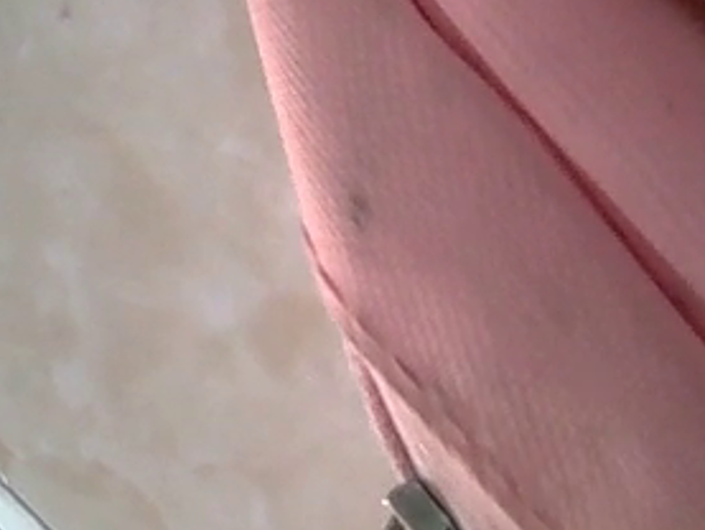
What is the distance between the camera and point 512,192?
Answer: 94 millimeters from the camera.
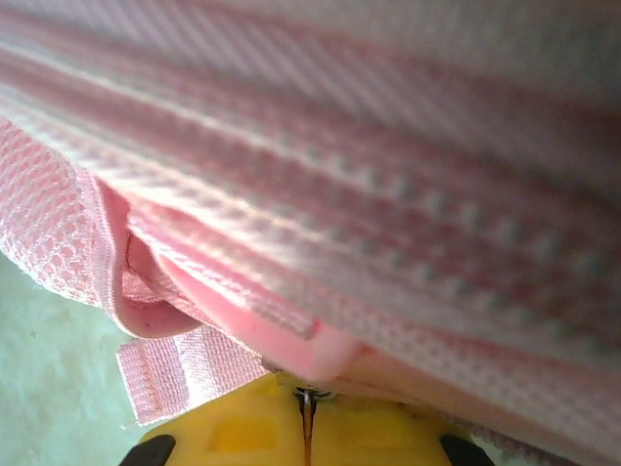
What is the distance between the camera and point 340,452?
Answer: 59 millimeters from the camera.
